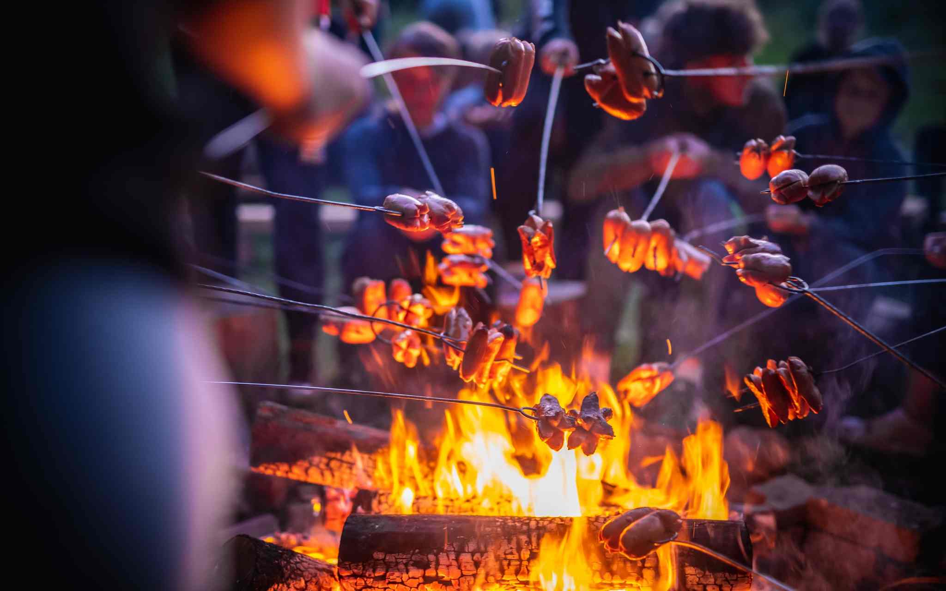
Input: For this image, determine the depth of pixel <217, 3>. Reply in plain English.
Output: It's roughly 2.2 ft from the lens.
Input: How far is the blurred person at <854, 232> from where the picture was taken? Reply in plain English.
Output: About 6.3 ft from the camera.
Input: Going by depth from the camera, is pixel <938, 421> the nearer one relative to the metal skewer at <391, 395>? (Y/N)
Output: N
Input: What distance is there between the metal skewer at <391, 395> and pixel <217, 3>? Reply in plain English.
Output: Estimated: 1.8 ft.
Input: From the camera's point of view, how much farther is the hooded figure at <860, 139> than the long metal stick at <784, 68>? Reply in plain English.
Output: 2.9 ft, approximately.
Input: How far is pixel <754, 353> from where the picture was taken? Reply in plain English.
Output: Approximately 6.0 ft.
Input: What's the camera depth reading for pixel <842, 226>? Reply in plain English.
Output: 6.2 ft from the camera.
Input: Say how far pixel <842, 226> is from the hooded figure at <860, 139>. Reply in plain English.
Output: Around 0.8 ft, point to point.
